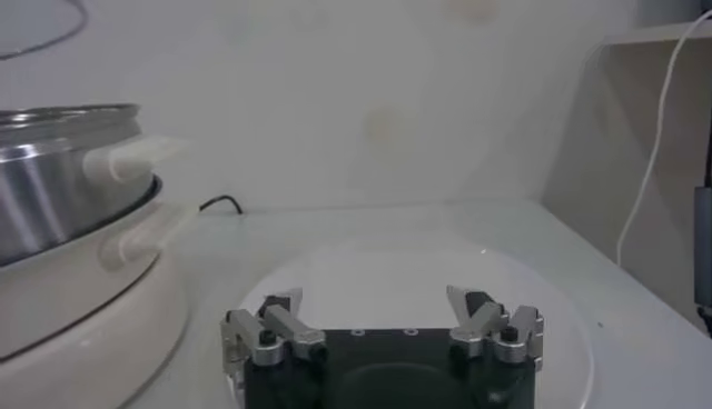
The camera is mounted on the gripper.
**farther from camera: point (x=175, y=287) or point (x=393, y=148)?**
Point (x=393, y=148).

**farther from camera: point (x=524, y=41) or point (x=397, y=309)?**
Point (x=524, y=41).

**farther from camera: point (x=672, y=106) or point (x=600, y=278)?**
Point (x=672, y=106).

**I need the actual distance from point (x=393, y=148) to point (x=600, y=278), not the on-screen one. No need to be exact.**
Around 0.35 meters.

